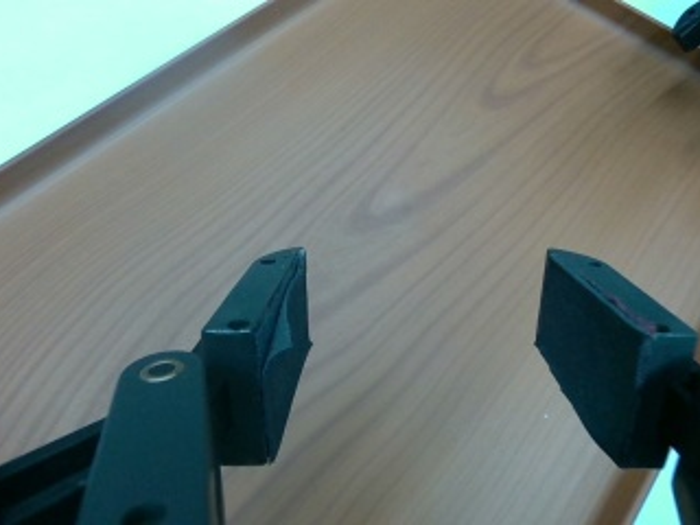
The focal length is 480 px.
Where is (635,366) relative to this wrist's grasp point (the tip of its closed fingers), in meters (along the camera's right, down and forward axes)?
(0.028, 0.009, -0.042)

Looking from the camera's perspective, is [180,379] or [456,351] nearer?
[180,379]

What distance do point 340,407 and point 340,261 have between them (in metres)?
0.06

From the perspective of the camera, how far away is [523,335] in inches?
7.40

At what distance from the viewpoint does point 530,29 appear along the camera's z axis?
0.874 feet

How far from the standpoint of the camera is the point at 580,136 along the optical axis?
0.766 feet

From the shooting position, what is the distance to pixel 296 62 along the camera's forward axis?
0.25 meters

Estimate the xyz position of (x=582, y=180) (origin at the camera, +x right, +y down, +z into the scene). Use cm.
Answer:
(11.2, -4.0, 22.2)

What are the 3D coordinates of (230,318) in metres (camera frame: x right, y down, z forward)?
(-0.019, 0.009, 0.078)

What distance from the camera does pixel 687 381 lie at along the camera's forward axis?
0.07m

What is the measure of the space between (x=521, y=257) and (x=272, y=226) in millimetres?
109

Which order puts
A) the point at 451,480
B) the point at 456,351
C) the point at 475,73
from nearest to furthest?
1. the point at 451,480
2. the point at 456,351
3. the point at 475,73

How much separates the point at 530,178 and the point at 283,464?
165 millimetres

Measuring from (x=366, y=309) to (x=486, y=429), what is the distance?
0.06m

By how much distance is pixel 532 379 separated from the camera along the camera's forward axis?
0.18m

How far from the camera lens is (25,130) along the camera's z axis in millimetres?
225

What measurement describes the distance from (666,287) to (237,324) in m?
0.20

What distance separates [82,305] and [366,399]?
0.12 metres

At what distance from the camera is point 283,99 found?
237 millimetres

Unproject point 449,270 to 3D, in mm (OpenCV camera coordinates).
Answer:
(42, 3, 200)

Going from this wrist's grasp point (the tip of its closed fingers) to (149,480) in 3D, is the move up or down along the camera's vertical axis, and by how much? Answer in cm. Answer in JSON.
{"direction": "down", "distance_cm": 1.6}

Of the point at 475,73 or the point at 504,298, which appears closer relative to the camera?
the point at 504,298

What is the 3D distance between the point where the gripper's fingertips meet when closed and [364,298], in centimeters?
8.1

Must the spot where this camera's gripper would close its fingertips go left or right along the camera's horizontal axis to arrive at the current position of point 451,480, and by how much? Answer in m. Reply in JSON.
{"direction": "right", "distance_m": 0.019}

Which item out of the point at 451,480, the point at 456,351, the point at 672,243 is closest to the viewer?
the point at 451,480

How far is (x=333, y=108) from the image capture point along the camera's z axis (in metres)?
0.24

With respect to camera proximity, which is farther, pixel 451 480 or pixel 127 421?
pixel 451 480
